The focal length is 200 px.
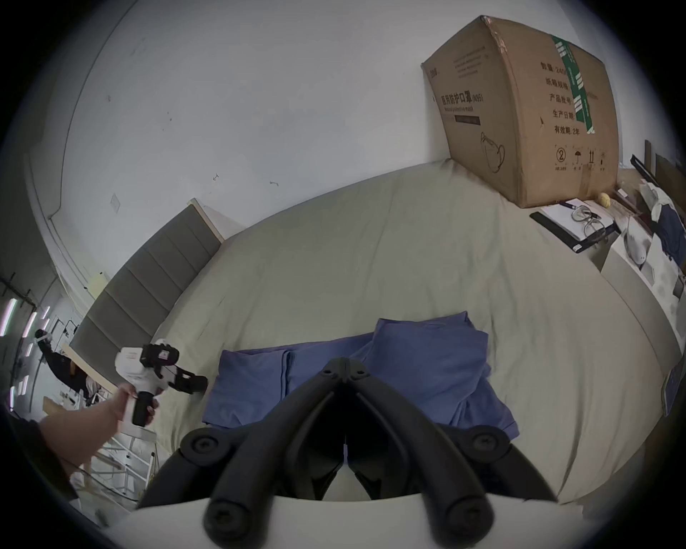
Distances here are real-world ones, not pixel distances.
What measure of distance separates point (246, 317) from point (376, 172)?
88.5 centimetres

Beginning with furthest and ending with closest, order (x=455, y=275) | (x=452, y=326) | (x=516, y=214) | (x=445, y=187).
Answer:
1. (x=445, y=187)
2. (x=516, y=214)
3. (x=455, y=275)
4. (x=452, y=326)

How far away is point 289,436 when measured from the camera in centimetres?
4.8

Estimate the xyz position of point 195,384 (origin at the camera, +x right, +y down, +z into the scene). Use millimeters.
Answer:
(-324, 242, 328)

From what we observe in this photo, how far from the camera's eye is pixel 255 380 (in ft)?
1.009

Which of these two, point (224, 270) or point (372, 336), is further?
point (224, 270)

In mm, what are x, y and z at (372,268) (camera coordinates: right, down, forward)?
(63, -13, 426)

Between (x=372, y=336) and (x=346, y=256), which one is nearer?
(x=372, y=336)

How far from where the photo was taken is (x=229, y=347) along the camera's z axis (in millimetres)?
413

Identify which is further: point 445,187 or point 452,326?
point 445,187

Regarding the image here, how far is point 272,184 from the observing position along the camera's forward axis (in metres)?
1.026

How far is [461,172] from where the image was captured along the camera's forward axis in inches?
25.08

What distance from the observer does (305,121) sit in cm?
79.0

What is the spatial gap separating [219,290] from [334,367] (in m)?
0.735

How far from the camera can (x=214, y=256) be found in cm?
109.2

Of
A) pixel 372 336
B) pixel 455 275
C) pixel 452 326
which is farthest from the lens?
pixel 455 275

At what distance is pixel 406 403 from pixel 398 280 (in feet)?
1.057

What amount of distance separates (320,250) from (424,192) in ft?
1.302

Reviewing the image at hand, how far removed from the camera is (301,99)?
713 mm

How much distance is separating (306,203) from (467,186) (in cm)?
76.7

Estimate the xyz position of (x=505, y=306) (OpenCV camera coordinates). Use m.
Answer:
(0.248, 0.049, 0.242)

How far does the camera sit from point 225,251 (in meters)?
1.040

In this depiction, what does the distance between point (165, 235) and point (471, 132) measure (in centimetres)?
152.0
